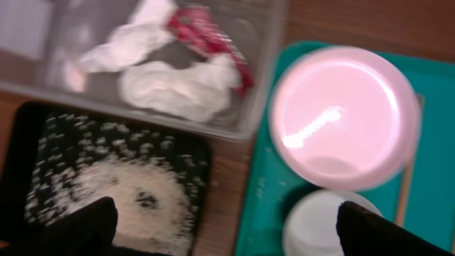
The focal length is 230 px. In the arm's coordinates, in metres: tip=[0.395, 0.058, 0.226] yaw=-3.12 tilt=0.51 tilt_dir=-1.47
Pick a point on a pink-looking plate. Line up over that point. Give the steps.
Pink-looking plate: at (344, 116)
Spot straight below the gripper: (234, 160)
Gap right in the image ~ 0.149 m
Gap up in the image ~ 0.062 m
Image right, in the arm's axes = (cos(yaw), sin(yaw)) = (cos(-3.12), sin(-3.12)) = (-1.000, -0.022)
Image up, in the arm's axes = (-sin(yaw), cos(yaw)) = (0.022, -1.000)
Move = gap right * image right + gap up * image up = 0.149 * (-1.000, -0.022) + 0.062 * (0.022, -1.000) = (-0.148, -0.065) m
Goal = tip + move = (0.395, 0.058) + (-0.148, -0.065) = (0.247, -0.007) m
Distance to move = sqrt((-0.148)**2 + (-0.065)**2) = 0.162 m
Already lined up (within 0.02 m)? 0.162 >= 0.02, so no
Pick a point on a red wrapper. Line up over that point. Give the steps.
Red wrapper: at (206, 32)
Spot straight below the gripper: (234, 160)
Gap right in the image ~ -0.037 m
Gap up in the image ~ 0.166 m
Image right, in the arm's axes = (cos(yaw), sin(yaw)) = (cos(-3.12), sin(-3.12)) = (-1.000, -0.022)
Image up, in the arm's axes = (-sin(yaw), cos(yaw)) = (0.022, -1.000)
Move = gap right * image right + gap up * image up = -0.037 * (-1.000, -0.022) + 0.166 * (0.022, -1.000) = (0.041, -0.165) m
Goal = tip + move = (0.395, 0.058) + (0.041, -0.165) = (0.436, -0.107) m
Distance to move = sqrt(0.041**2 + (-0.165)**2) = 0.170 m
Already lined up (within 0.02 m)? 0.170 >= 0.02, so no
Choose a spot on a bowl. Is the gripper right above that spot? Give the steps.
Bowl: at (317, 224)
Spot straight below the gripper: (234, 160)
Gap right in the image ~ 0.113 m
Gap up in the image ~ -0.084 m
Image right, in the arm's axes = (cos(yaw), sin(yaw)) = (cos(-3.12), sin(-3.12)) = (-1.000, -0.022)
Image up, in the arm's axes = (-sin(yaw), cos(yaw)) = (0.022, -1.000)
Move = gap right * image right + gap up * image up = 0.113 * (-1.000, -0.022) + (-0.084) * (0.022, -1.000) = (-0.115, 0.082) m
Goal = tip + move = (0.395, 0.058) + (-0.115, 0.082) = (0.280, 0.140) m
Distance to move = sqrt((-0.115)**2 + 0.082**2) = 0.141 m
Lined up (within 0.02 m)? 0.141 >= 0.02, so no
